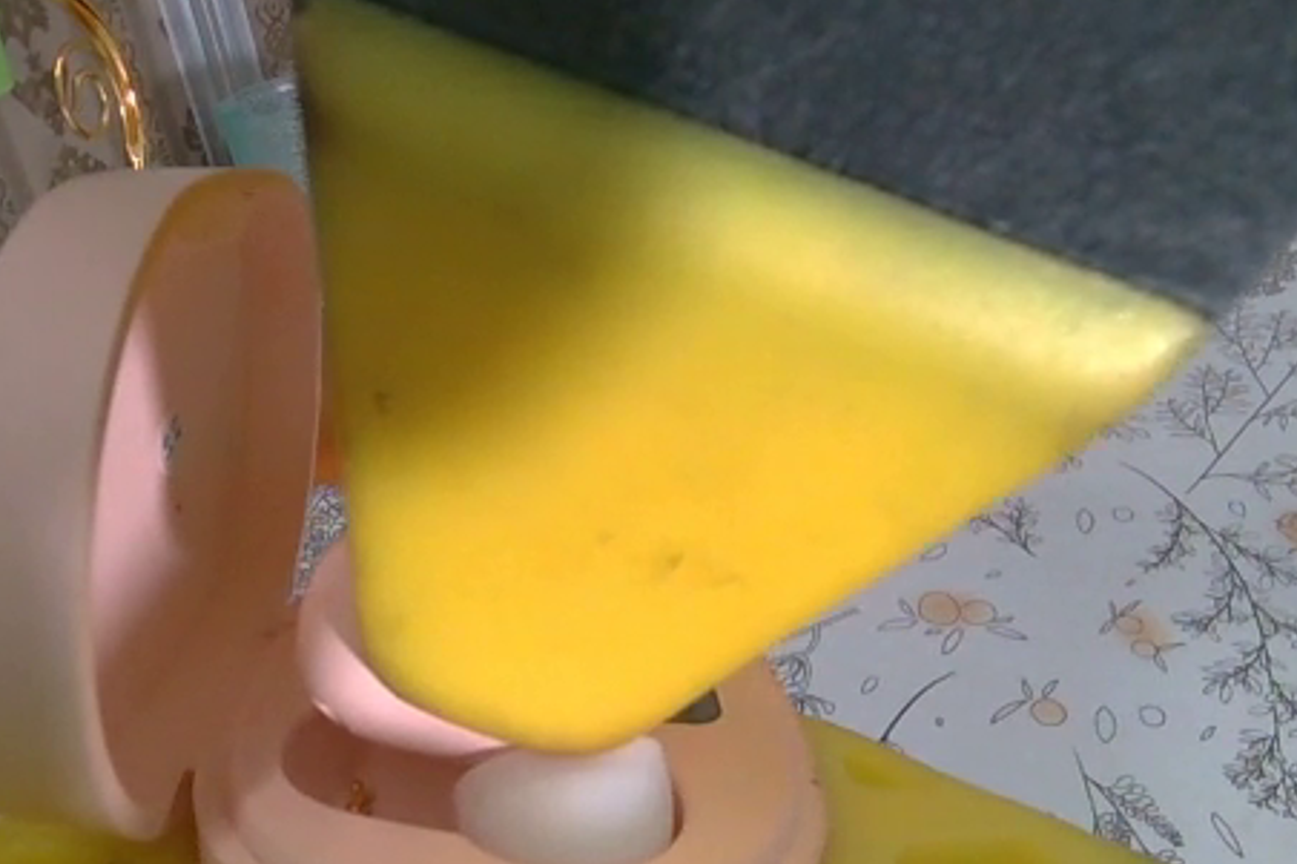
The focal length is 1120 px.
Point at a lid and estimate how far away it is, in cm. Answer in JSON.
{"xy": [147, 627], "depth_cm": 6.8}
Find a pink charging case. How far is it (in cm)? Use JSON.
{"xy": [139, 426], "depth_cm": 6.8}
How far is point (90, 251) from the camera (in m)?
0.057
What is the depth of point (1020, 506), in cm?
33.8
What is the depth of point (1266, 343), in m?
0.389
